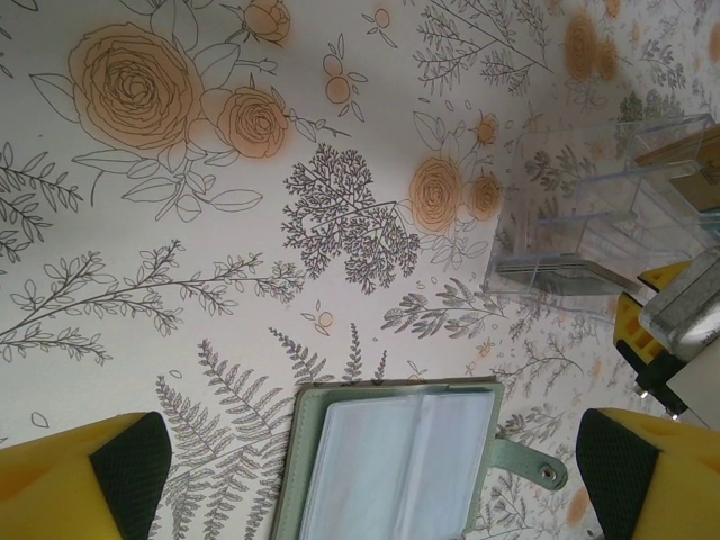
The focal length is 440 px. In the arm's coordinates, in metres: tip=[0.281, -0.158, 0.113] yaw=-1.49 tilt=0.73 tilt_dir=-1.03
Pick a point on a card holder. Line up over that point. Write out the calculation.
Card holder: pixel (295, 474)
Spot straight below the gripper: (210, 331)
Gap right in the image ≈ 0.033 m
Gap up in the image ≈ -0.074 m
Image right, in the arm's axes = (cos(yaw), sin(yaw)) = (cos(-1.49), sin(-1.49)) = (0.081, -0.997)
Image up, in the arm's axes = (-sin(yaw), cos(yaw)) = (0.997, 0.081)
Move = gap right × image right + gap up × image up = 0.033 × (0.081, -0.997) + (-0.074) × (0.997, 0.081) = (-0.071, -0.039) m
New position = tip + move = (0.281, -0.158) + (-0.071, -0.039) = (0.210, -0.197) m
Length of the move = √((-0.071)² + (-0.039)²) = 0.081 m
Lined up before moving (within 0.02 m)? 0.081 ≥ 0.02, so no
